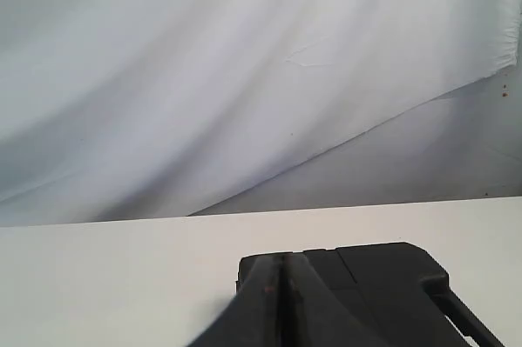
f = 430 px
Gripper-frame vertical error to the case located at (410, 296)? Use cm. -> 15.9 centimetres down
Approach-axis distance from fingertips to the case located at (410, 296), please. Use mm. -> 236 millimetres
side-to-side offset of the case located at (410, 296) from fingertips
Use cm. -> 12.0 centimetres right
